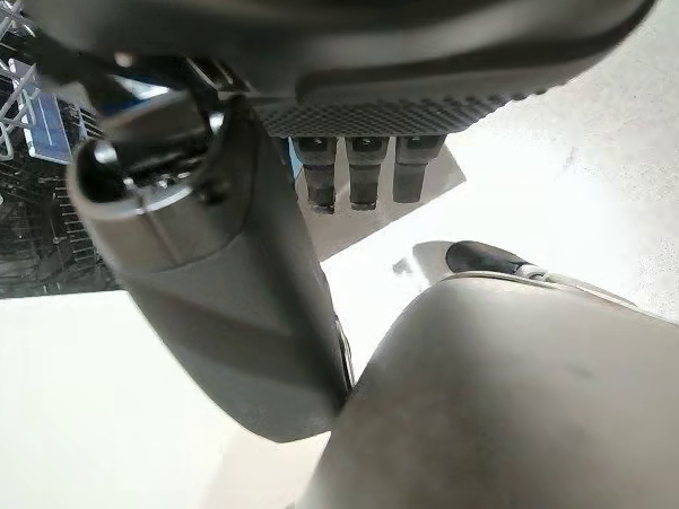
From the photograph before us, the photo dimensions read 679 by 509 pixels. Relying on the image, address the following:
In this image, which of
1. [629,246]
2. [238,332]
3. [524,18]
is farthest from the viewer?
[629,246]

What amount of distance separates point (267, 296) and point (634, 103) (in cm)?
72.7

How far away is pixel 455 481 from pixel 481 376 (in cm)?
2.3

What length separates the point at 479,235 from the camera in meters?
0.592

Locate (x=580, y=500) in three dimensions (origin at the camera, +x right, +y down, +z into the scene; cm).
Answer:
(6.3, 6.4, 8.7)

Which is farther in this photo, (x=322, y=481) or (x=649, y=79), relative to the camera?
(x=649, y=79)

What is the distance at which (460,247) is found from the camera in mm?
570

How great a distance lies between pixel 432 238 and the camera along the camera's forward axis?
611mm

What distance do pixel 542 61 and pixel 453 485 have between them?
7.0 centimetres

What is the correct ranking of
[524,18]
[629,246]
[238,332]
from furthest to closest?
[629,246], [238,332], [524,18]

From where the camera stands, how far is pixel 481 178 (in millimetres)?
603

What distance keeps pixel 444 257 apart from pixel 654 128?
0.368 m

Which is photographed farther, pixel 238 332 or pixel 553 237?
pixel 553 237

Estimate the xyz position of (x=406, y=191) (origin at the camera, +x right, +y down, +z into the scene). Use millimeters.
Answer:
(33, -31, 172)

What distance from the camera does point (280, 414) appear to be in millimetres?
84

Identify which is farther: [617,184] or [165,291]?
[617,184]

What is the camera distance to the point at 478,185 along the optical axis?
23.74 inches

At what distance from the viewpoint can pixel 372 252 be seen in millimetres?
642

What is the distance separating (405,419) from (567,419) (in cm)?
7.2

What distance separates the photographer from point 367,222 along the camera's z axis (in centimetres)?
64.6

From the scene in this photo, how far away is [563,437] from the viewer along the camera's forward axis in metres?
0.104

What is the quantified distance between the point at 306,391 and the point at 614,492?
0.285 ft

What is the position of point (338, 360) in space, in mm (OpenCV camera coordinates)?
(0, 27, 85)
